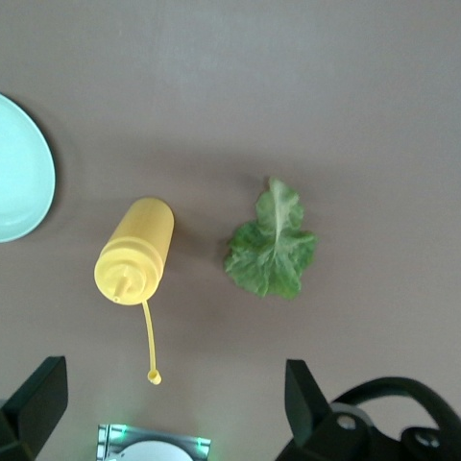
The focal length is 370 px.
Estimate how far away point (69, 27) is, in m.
0.422
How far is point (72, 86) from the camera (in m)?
0.446
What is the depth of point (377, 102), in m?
0.437
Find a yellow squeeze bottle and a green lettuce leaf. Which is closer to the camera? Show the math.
Yellow squeeze bottle: pixel (130, 264), depth ~ 33.9 cm
Green lettuce leaf: pixel (271, 254), depth ~ 49.3 cm
Depths: 33.9 < 49.3
Answer: yellow squeeze bottle
